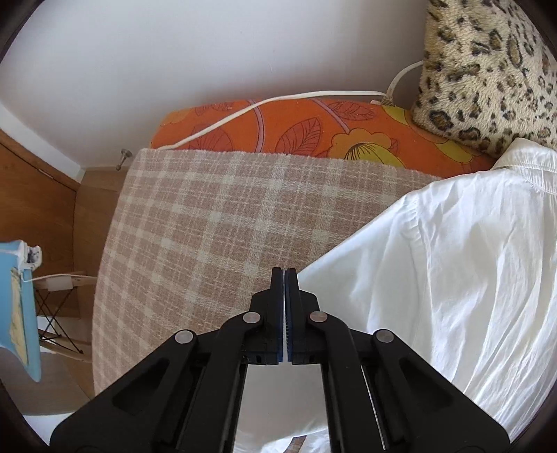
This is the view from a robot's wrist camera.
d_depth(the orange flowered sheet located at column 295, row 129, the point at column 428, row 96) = 7.1 centimeters
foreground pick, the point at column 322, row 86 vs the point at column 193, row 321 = The point at column 193, row 321
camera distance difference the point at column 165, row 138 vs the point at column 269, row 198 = 8.0 centimeters
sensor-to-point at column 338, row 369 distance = 5.1 centimeters
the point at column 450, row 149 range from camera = 16.1 centimeters
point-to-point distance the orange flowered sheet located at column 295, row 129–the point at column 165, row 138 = 19.0 centimeters
